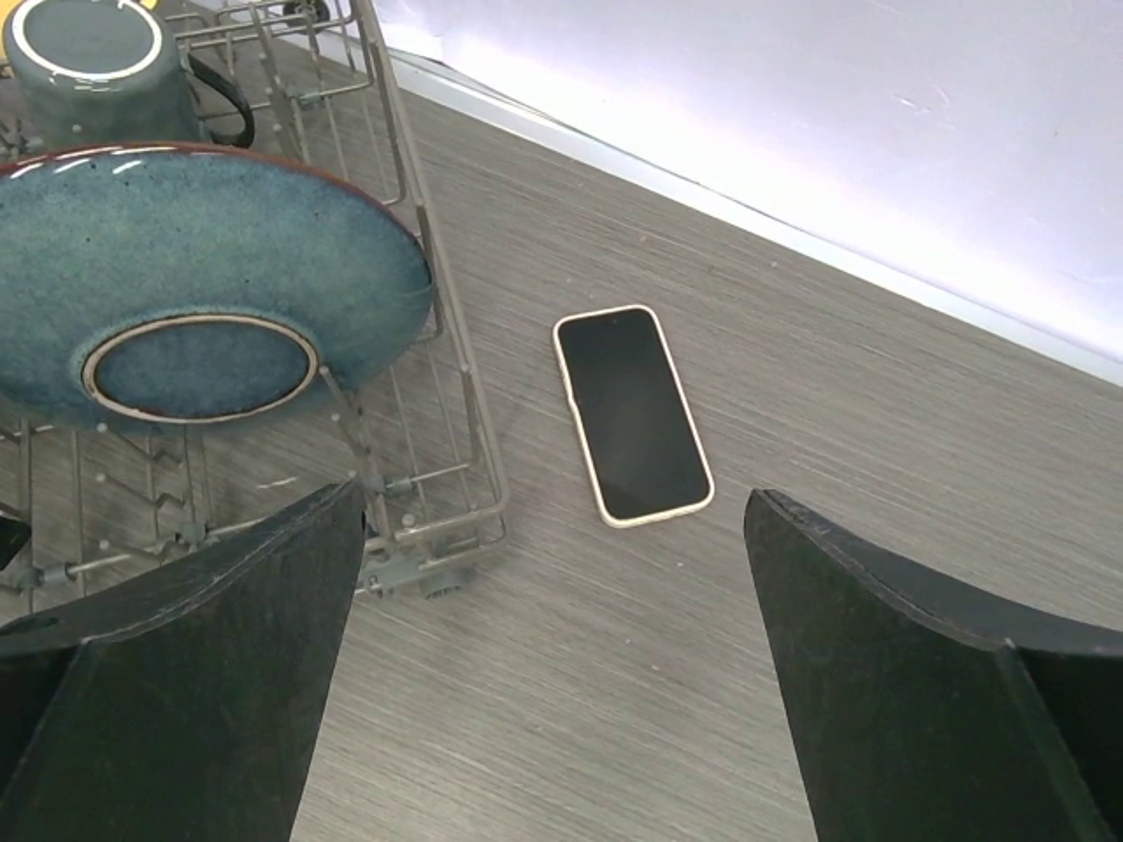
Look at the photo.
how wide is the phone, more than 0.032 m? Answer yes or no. yes
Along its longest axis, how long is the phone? 0.151 m
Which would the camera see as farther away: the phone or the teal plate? the phone
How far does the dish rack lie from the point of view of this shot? 0.410 m
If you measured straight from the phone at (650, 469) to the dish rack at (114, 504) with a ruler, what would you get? 0.328 m
